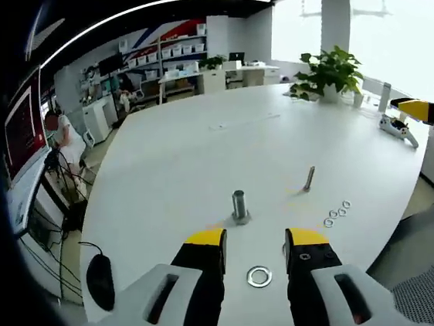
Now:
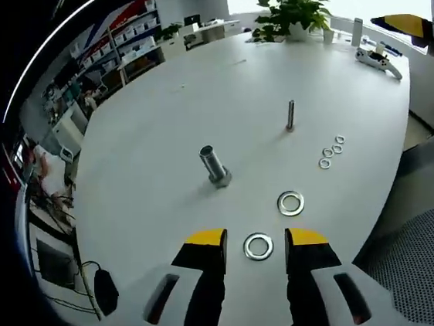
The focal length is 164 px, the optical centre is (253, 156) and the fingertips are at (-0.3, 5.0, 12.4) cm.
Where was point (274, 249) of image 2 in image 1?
[273, 280]
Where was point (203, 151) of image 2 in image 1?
[236, 193]
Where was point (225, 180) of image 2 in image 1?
[245, 219]
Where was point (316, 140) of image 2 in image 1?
[325, 202]
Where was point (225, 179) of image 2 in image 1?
[245, 219]
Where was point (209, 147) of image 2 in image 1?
[241, 192]
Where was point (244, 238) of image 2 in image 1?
[248, 269]
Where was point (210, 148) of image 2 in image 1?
[242, 193]
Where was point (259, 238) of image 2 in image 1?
[261, 270]
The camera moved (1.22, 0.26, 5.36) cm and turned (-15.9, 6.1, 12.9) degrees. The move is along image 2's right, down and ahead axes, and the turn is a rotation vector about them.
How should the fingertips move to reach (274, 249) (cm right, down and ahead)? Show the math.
Same point in image 1: (273, 280)
Lens distortion: too large to triangulate
Estimated depth ≈ 17.3 cm
Right of the camera ≈ 2.5 cm
Down from the camera ≈ 11.2 cm
From the fingertips = (right, down, depth) − fingertips = (2.5, 11.2, 17.3) − (-0.3, 5.0, 12.4) = (2.8, 6.2, 4.9) cm
Would closing now pinch that exact spot? no
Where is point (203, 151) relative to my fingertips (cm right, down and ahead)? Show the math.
Same point in image 1: (236, 193)
Lens distortion: too large to triangulate
Estimated depth ≈ 19.0 cm
Right of the camera ≈ -6.0 cm
Down from the camera ≈ -0.7 cm
From the fingertips = (right, down, depth) − fingertips = (-6.0, -0.7, 19.0) − (-0.3, 5.0, 12.4) = (-5.7, -5.7, 6.6) cm
Would closing now pinch that exact spot? no
